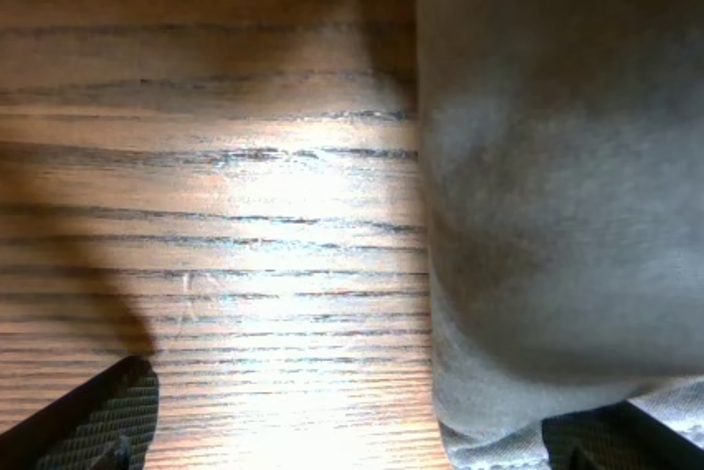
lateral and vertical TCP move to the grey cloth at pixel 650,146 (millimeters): right 35; up 50
